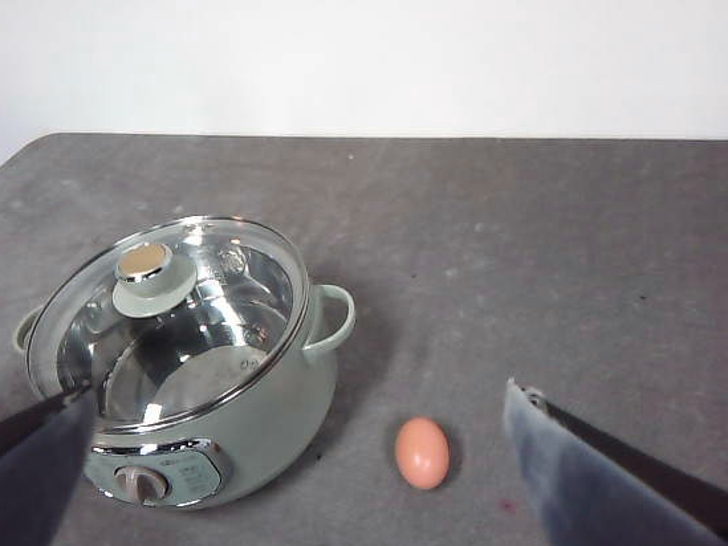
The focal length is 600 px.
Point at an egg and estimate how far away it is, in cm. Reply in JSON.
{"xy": [421, 452], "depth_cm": 46.8}
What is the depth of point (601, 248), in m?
0.63
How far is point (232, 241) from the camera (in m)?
0.55
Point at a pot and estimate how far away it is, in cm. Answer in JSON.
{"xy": [265, 424], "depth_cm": 44.9}
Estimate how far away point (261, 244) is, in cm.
53.9
